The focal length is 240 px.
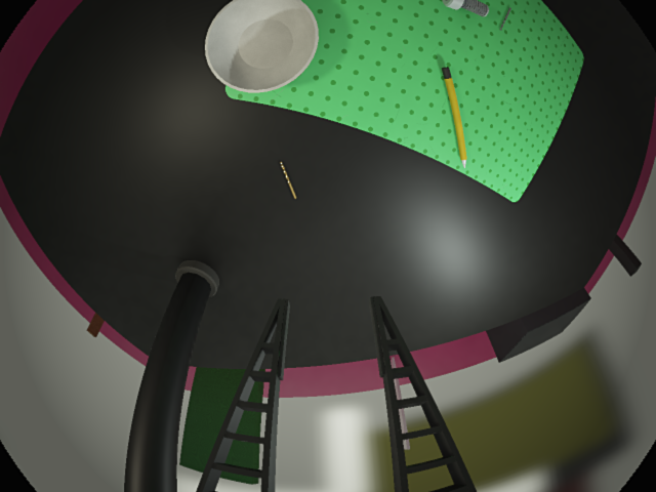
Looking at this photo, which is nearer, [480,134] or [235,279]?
[480,134]

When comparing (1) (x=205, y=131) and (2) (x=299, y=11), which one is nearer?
(2) (x=299, y=11)

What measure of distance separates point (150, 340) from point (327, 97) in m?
0.904

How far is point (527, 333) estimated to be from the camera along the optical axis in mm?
1069

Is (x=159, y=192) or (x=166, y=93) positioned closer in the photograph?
(x=166, y=93)

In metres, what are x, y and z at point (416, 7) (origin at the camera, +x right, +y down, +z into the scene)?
(0.101, -0.270, 0.157)

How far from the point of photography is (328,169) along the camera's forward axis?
297 mm

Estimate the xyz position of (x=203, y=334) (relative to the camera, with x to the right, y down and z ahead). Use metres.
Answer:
(-0.350, 0.249, 0.572)

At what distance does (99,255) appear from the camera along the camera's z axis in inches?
14.61

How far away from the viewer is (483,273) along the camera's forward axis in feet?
1.475

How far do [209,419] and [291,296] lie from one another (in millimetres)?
2006

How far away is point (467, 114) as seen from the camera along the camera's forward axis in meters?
0.242

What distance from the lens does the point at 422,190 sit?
31.9cm

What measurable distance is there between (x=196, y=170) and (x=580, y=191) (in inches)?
29.75

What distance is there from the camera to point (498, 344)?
1418mm

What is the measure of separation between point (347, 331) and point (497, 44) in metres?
0.639

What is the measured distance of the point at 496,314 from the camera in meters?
0.586
